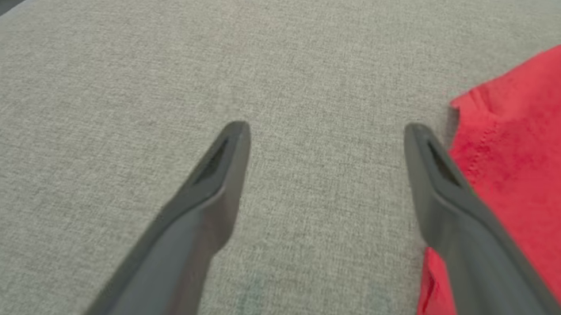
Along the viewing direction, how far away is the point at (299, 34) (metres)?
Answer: 0.253
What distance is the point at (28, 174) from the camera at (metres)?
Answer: 0.183
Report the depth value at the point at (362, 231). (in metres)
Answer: 0.167
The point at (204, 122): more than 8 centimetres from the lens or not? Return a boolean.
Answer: true
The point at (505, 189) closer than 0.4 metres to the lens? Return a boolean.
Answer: true
